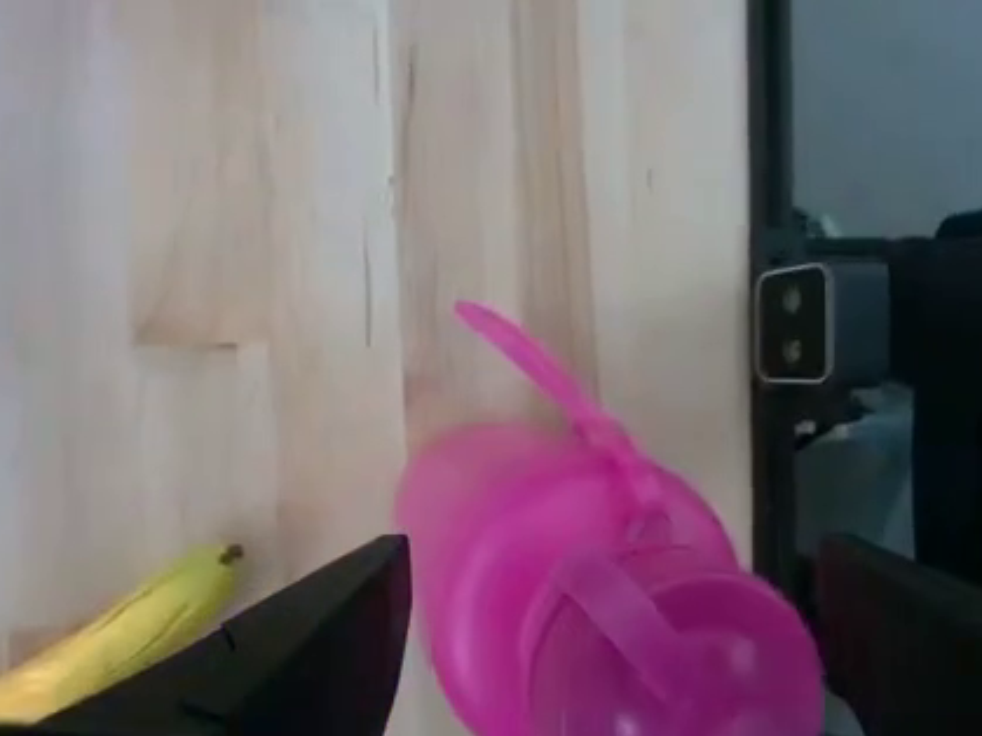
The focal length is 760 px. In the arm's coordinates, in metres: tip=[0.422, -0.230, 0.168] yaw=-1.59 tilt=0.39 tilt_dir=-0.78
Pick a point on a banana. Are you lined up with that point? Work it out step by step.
Banana: at (160, 617)
Where the gripper would land: (452, 452)
Error right in the image: about -0.095 m
Error up in the image: about -0.047 m
Image right, in the arm's axes = (cos(yaw), sin(yaw)) = (cos(-1.59), sin(-1.59)) = (-0.019, -1.000)
Image up, in the arm's axes = (-sin(yaw), cos(yaw)) = (1.000, -0.019)
Move = error right * image right + error up * image up = -0.095 * (-0.019, -1.000) + (-0.047) * (1.000, -0.019) = (-0.045, 0.096) m
Goal = tip + move = (0.422, -0.230) + (-0.045, 0.096) = (0.377, -0.134) m
Distance to move = sqrt((-0.045)^2 + 0.096^2) = 0.106 m
Lined up (within 0.02 m)? 0.106 >= 0.02, so no
